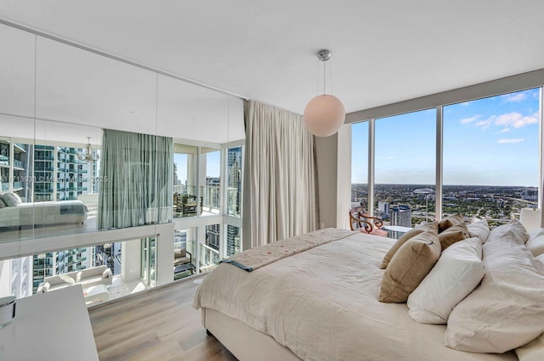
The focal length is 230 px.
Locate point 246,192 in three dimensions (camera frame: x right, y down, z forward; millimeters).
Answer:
(-405, 199, 3711)

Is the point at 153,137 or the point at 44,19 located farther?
the point at 153,137

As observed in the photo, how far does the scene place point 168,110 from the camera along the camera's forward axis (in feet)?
10.9

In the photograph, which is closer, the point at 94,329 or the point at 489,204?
the point at 94,329

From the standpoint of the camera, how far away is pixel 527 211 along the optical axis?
254 centimetres

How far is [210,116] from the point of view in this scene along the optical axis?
385 cm

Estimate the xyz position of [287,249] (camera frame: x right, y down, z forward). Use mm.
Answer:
(140, 646, 2171)

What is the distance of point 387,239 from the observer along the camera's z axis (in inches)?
103

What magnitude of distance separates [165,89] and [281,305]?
2938 mm

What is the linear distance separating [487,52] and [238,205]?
3726mm

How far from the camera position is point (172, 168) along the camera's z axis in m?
3.29

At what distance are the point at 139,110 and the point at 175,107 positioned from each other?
48 cm

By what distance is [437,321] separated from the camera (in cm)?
111

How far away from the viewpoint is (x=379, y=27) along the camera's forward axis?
2.02 metres

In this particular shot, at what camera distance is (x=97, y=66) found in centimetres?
251

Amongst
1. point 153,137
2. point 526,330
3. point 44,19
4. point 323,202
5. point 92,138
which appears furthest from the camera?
point 323,202

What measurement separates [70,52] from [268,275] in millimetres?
2836

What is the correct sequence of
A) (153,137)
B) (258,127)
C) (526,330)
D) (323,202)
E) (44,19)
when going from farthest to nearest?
1. (323,202)
2. (258,127)
3. (153,137)
4. (44,19)
5. (526,330)

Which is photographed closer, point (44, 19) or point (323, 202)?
point (44, 19)

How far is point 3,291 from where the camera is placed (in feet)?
6.79

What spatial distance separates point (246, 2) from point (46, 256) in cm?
298

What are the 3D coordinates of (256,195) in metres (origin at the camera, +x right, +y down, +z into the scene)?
(-0.24, 0.24, 3.75)

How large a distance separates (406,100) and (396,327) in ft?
12.5
